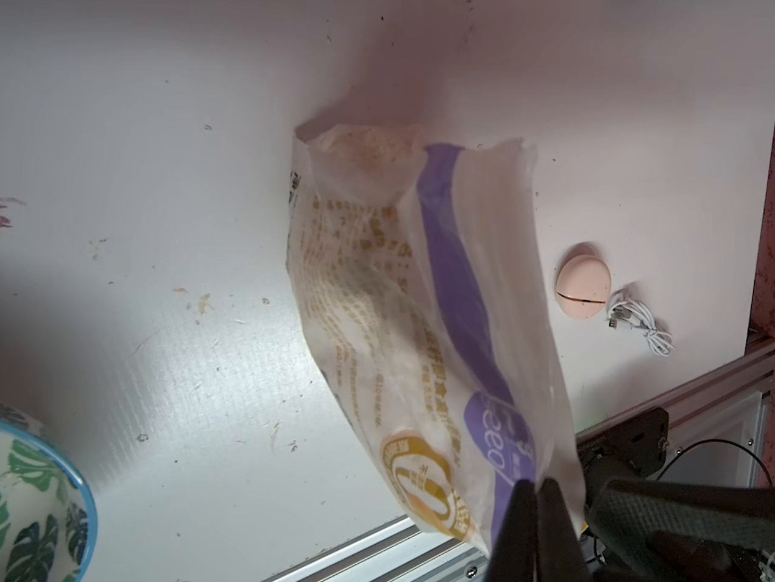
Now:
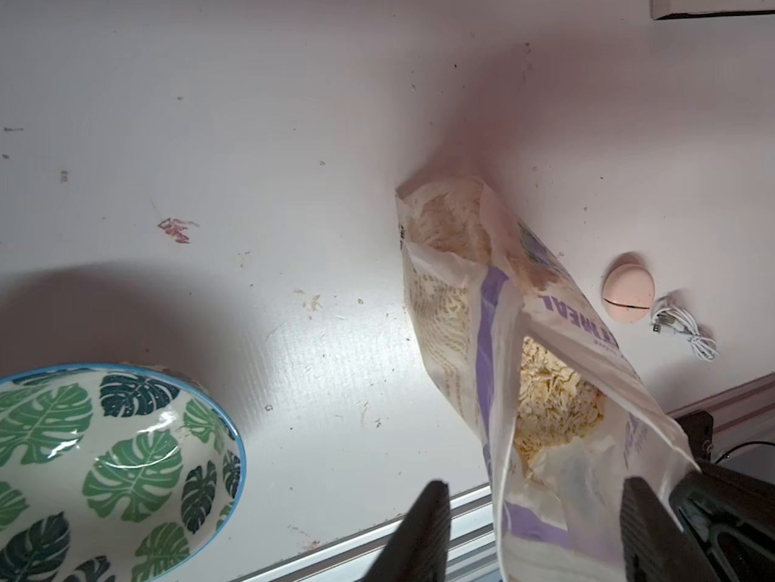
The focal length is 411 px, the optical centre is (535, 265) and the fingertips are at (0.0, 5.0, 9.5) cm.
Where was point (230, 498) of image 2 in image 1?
[75, 564]
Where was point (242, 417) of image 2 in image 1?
[104, 452]
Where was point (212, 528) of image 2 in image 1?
out of view
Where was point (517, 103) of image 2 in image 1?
[457, 67]
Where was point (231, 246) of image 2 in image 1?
[76, 232]
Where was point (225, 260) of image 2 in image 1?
[69, 251]
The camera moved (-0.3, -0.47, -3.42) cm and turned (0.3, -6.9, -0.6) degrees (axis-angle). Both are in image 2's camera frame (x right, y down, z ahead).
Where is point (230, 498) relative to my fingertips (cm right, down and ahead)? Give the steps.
Same point in image 1: (75, 564)
Lens distortion: small
Without the rotation = (75, 564) rotated by (-0.3, 6.9, 0.6) degrees = (170, 529)
Parallax in x = 170 - 230 = -60 px
Pixels from centre = 170 - 535 = -365 px
Depth = (focal length · move right - pixels from centre · move ahead) / parallax = (411 · (-0.3) - (-365) · (-3.42)) / (-60) = (-123.3 - 1248.3) / (-60) = -1371.6 / (-60) = 22.9 cm
Right of the camera ≈ -17.1 cm
Down from the camera ≈ 12.2 cm
From the fingertips = (right, down, depth) - fingertips = (-17.1, 12.2, 22.9) - (0.0, 5.0, 9.5) = (-17.1, 7.2, 13.4) cm
Is that point where the fingertips would close? no
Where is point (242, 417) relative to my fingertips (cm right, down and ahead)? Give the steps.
Same point in image 1: (104, 452)
Lens distortion: small
Without the rotation = (104, 452) rotated by (-0.3, 6.9, 0.6) degrees = (194, 431)
Parallax in x = 194 - 242 = -48 px
Pixels from centre = 194 - 535 = -341 px
Depth = (focal length · move right - pixels from centre · move ahead) / parallax = (411 · (-0.3) - (-341) · (-3.42)) / (-48) = (-123.3 - 1166.22) / (-48) = -1289.52 / (-48) = 26.9 cm
Right of the camera ≈ -19.2 cm
Down from the camera ≈ 9.3 cm
From the fingertips = (right, down, depth) - fingertips = (-19.2, 9.3, 26.9) - (0.0, 5.0, 9.5) = (-19.2, 4.3, 17.4) cm
Is that point where the fingertips would close? no
